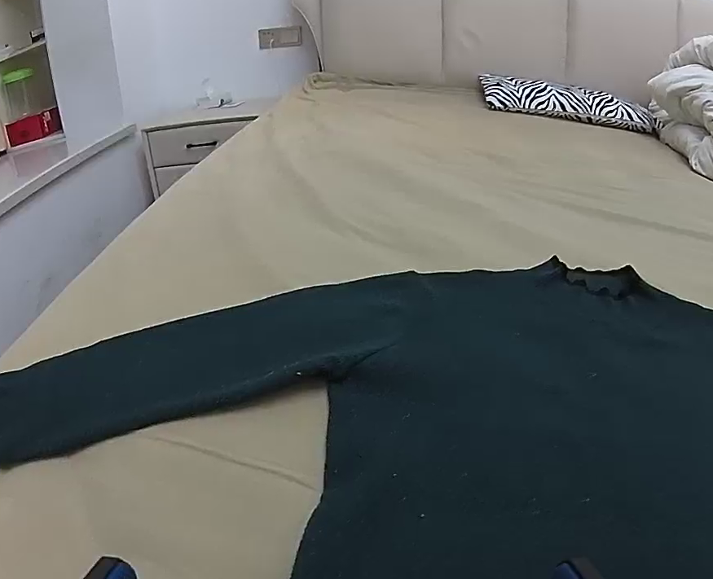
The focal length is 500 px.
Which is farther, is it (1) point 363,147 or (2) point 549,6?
(2) point 549,6

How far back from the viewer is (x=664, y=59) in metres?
1.525

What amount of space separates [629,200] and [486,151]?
1.014 feet

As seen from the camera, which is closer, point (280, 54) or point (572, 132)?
point (572, 132)

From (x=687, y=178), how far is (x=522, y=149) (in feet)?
1.468

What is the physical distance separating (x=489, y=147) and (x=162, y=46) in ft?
5.418

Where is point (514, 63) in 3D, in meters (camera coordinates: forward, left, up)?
(1.682, -0.571, 0.864)

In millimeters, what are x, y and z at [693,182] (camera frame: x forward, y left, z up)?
(1028, -811, 314)

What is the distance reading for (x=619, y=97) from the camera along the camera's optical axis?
1.631 m

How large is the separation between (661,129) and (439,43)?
816 mm

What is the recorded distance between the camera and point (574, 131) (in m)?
1.320

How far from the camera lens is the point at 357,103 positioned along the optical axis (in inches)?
53.73

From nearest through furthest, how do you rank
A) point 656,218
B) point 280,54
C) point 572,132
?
point 656,218, point 572,132, point 280,54

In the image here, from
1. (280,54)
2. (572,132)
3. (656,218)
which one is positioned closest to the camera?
(656,218)

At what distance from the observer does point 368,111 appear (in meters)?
1.265

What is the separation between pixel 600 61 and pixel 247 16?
1410 mm

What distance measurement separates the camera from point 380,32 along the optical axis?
1.724 m

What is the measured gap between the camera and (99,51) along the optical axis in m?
1.766

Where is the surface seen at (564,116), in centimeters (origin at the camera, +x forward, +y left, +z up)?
(147.5, -65.5, 59.1)

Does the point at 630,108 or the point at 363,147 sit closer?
the point at 363,147

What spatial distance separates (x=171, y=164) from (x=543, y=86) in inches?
57.97

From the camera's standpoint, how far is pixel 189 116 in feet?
6.555

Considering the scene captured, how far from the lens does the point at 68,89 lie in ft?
6.154
